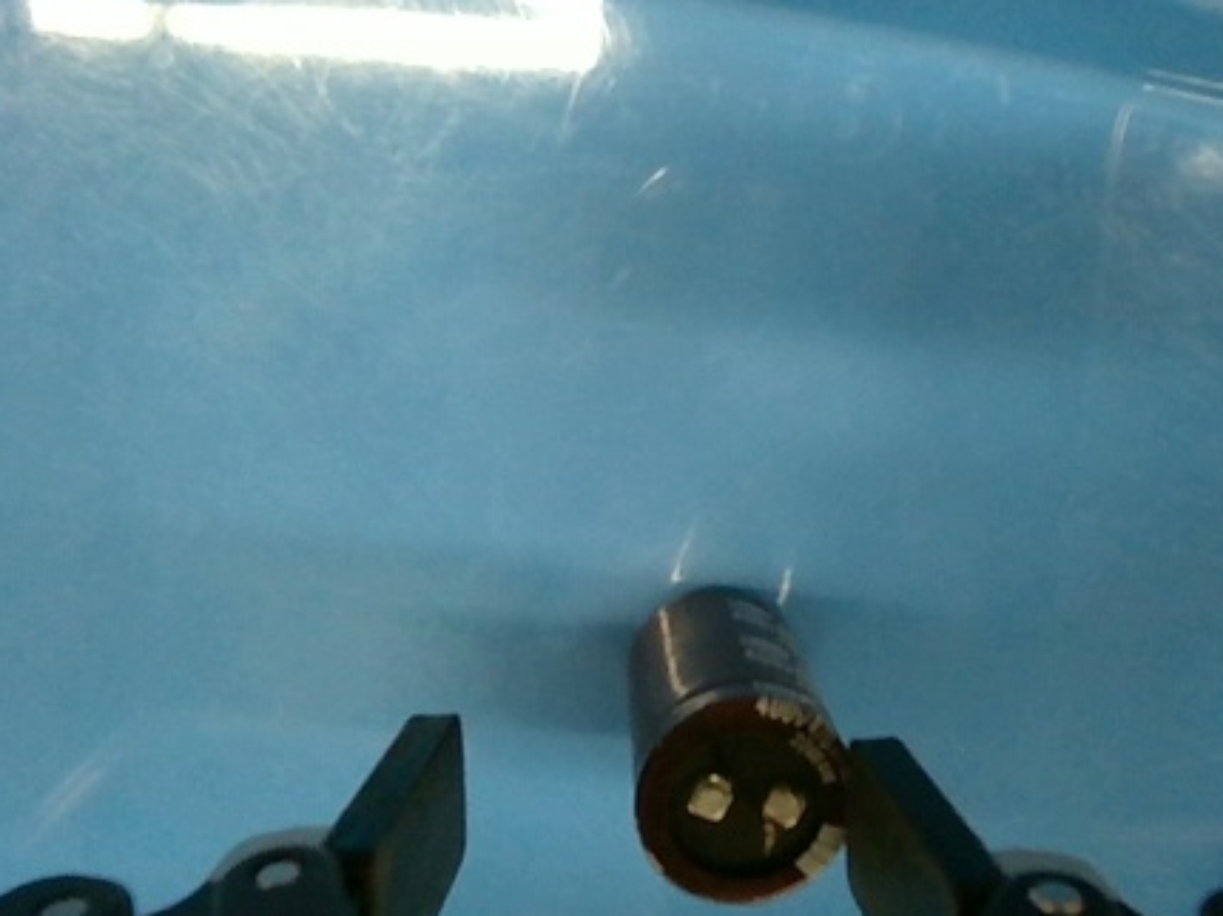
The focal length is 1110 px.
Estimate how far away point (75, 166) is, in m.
0.174
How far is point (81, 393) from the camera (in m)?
0.183
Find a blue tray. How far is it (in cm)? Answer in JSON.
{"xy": [442, 186], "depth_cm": 17.5}
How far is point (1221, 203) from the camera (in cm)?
17.4
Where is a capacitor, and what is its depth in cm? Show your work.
Location: (738, 752)
Endpoints: (635, 750), (836, 739)
Size in the image = √((836 - 635)² + (750 - 739)²) = 201 px
Real size ≈ 2.7 cm
Distance = focal length · real size / size in the image = 1110 · 2.7 / 201 = 14.9 cm
